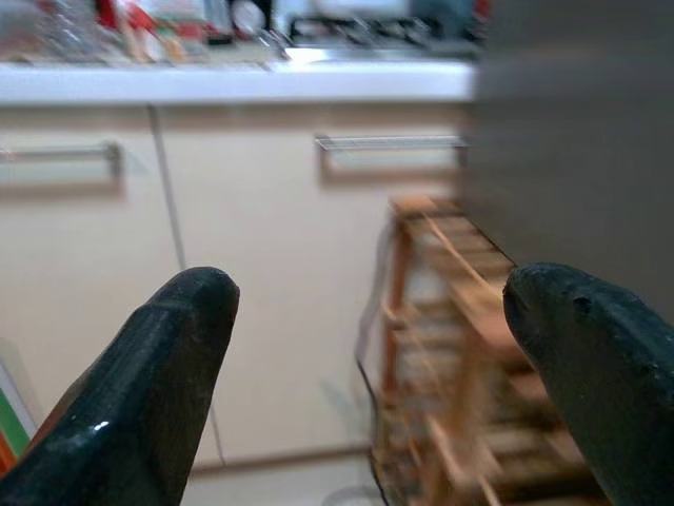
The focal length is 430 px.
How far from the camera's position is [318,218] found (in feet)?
1.99

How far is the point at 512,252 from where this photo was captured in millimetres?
426

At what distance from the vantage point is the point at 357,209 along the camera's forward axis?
0.60m

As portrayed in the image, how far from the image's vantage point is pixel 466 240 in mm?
491

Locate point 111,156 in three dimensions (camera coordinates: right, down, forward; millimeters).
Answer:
(-280, -112, 524)

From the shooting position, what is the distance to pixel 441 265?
0.44 m

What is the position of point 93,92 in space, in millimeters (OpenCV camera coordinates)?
(-277, -176, 480)

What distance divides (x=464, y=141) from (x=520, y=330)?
0.50 metres

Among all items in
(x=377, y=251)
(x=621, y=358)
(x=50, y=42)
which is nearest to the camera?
(x=621, y=358)

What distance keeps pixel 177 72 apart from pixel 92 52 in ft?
0.34

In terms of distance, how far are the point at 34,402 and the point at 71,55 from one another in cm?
56.4

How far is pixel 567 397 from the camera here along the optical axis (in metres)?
0.08

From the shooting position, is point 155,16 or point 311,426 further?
point 311,426

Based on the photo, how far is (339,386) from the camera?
79.3cm

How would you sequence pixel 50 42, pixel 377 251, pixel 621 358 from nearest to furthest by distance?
pixel 621 358 → pixel 50 42 → pixel 377 251

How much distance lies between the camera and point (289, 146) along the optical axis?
0.55 metres

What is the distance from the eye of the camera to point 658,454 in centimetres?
6.3

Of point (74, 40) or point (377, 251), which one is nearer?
point (74, 40)

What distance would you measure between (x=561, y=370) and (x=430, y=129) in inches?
20.14

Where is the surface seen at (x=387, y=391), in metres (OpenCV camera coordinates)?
(0.089, 0.259, 0.768)

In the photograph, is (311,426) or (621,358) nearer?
(621,358)

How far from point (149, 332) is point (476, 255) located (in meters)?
0.43

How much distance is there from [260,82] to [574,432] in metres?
0.49
